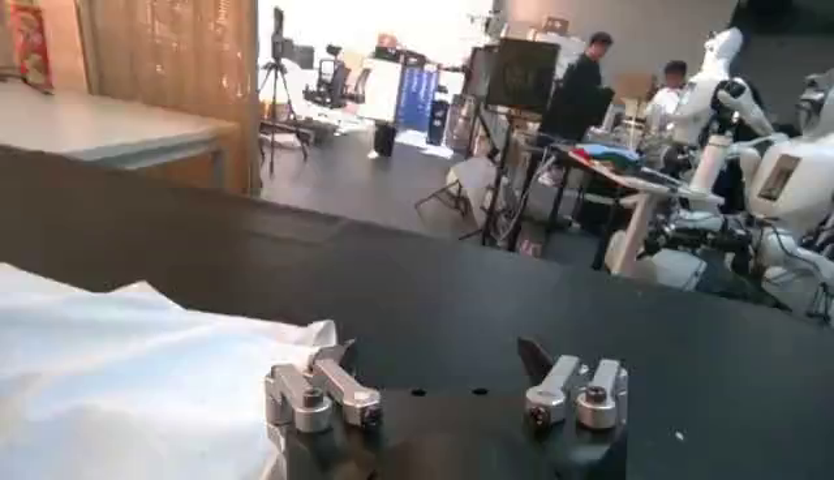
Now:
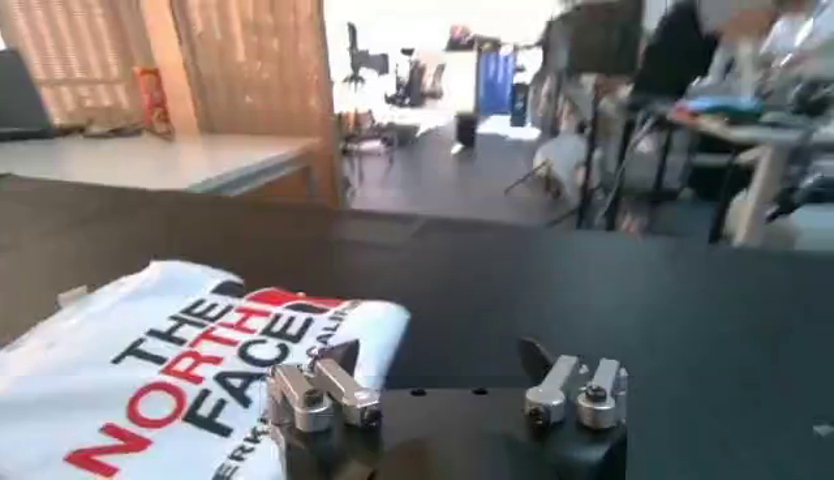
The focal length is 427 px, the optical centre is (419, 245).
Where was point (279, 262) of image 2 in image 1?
[189, 248]
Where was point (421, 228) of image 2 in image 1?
[342, 230]
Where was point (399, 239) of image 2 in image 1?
[320, 238]
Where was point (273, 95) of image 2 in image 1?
[184, 67]
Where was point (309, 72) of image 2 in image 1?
[230, 50]
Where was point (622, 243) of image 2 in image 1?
[525, 263]
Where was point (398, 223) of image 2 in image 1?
[319, 222]
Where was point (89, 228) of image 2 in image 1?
out of view
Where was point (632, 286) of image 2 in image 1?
[530, 303]
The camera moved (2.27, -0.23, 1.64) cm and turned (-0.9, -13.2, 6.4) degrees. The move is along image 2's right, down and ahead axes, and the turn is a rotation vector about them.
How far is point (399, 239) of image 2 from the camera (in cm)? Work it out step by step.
Same point in image 1: (320, 238)
Lens distortion: small
Without the rotation = (320, 238) rotated by (0.9, 13.2, -6.4) degrees = (419, 237)
Shift in x = 419 − 399 = 20 px
Pixels from centre = 419 − 419 = 0 px
Depth = (focal length × move right − pixels from centre × move ahead) / shift = (427 × 2.27 − 0 × 1.64) / 20 = (969.29 − 0) / 20 = 969.29 / 20 = 48.5 cm
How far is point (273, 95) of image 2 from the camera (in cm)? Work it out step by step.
Same point in image 1: (184, 67)
Lens distortion: small
Without the rotation = (184, 67) rotated by (0.9, 13.2, -6.4) degrees = (282, 96)
Shift in x = 282 − 273 = 9 px, too small to triangulate
Depth by eye ≈ 149.8 cm
